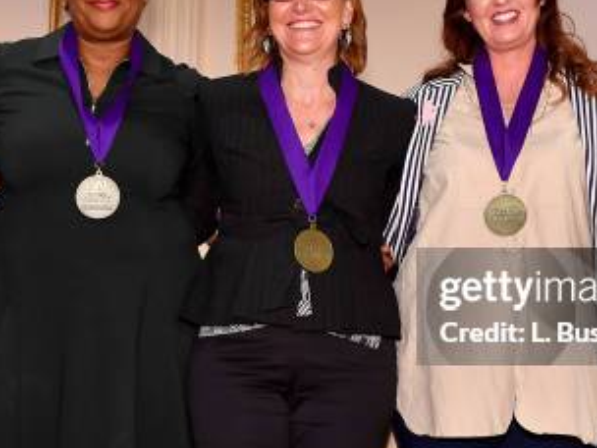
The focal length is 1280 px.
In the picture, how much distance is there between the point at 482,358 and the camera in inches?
103

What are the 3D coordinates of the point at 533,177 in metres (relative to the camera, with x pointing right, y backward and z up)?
(0.49, -2.67, 0.10)

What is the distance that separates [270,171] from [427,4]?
315 cm

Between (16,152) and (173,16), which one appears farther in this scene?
(173,16)

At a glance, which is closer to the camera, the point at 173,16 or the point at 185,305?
the point at 185,305

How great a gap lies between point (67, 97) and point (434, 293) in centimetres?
93

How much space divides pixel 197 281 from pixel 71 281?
0.88ft

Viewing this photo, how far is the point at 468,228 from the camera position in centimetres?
267

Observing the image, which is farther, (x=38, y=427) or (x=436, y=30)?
(x=436, y=30)

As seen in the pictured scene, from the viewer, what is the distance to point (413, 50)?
18.5 feet

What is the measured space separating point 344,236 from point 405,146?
0.92 feet

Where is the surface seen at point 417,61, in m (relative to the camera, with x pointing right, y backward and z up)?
(0.53, -5.64, 0.72)

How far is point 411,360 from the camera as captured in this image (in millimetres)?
2688

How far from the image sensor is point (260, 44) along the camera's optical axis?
9.56 ft

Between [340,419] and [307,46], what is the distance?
81 centimetres

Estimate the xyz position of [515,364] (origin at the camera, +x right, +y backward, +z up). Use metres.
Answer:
(0.44, -2.60, -0.28)

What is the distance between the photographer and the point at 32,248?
2.75 m

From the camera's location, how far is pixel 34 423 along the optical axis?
8.98 ft

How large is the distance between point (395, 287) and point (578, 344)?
1.38 feet

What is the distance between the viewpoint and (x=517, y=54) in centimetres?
283

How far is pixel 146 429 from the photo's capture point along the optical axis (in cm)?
276
